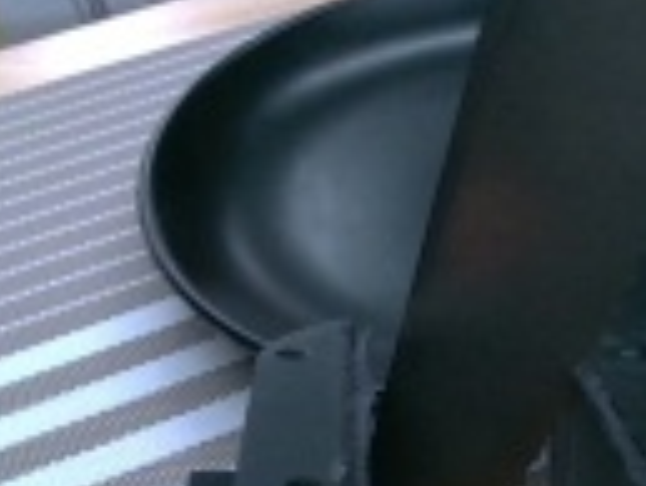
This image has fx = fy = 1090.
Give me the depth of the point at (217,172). 31.0 cm, roughly.
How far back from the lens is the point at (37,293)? Roughly 30.6 cm from the viewpoint.
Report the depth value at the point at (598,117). Roughly 7.3 cm.
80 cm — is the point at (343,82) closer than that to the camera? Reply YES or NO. YES
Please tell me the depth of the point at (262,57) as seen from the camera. Its depth is about 34.5 cm.
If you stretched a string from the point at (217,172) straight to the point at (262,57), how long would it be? It's about 5.2 cm.
